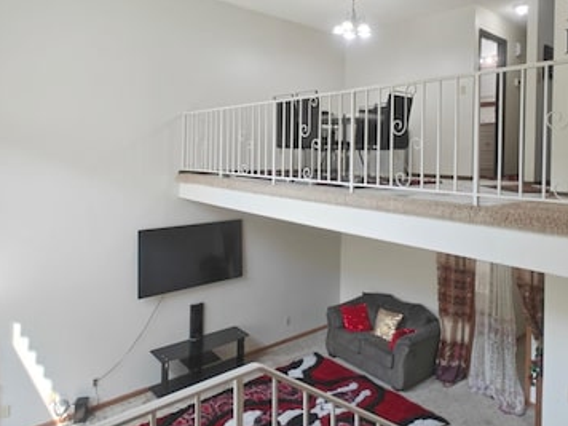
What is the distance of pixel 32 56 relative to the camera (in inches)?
165

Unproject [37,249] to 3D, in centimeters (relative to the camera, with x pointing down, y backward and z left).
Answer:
(28, -451, 225)

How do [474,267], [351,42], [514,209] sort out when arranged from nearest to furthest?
[514,209] → [474,267] → [351,42]

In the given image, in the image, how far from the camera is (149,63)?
480 centimetres

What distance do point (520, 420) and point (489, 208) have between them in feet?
11.8

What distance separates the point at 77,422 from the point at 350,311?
3122 millimetres

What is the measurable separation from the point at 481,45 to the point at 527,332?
3519 mm

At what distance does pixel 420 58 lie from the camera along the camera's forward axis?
17.6 feet

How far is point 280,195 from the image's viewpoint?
3524 mm

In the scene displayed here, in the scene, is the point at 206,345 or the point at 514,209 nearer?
the point at 514,209

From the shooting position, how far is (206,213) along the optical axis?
5.54m

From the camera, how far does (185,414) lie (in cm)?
491

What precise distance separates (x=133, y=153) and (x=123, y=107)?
508mm

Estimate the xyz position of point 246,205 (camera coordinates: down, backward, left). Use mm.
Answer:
(-108, -4044, 306)

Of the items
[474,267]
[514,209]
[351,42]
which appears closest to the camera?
[514,209]

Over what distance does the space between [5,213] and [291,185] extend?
267cm

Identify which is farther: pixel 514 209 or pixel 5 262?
pixel 5 262

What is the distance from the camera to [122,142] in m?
4.80

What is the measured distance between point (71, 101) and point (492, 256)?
163 inches

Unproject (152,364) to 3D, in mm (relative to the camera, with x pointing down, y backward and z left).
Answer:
(1619, -5329, 1384)

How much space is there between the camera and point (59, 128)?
14.6 ft

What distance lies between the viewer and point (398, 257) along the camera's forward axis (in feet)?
20.1
